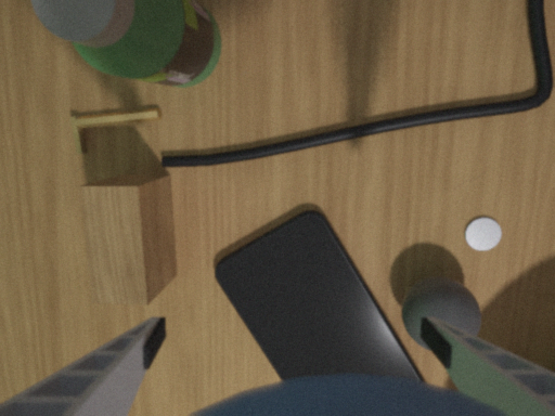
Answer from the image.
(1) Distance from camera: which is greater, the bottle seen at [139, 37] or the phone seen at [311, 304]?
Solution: the phone
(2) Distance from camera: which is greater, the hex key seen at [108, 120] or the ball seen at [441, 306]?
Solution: the hex key
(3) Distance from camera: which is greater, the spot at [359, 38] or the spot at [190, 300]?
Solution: the spot at [190, 300]
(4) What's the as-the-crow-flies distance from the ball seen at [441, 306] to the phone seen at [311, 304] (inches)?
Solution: 3 in
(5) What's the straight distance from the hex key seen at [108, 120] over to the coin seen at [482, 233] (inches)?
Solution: 9 in
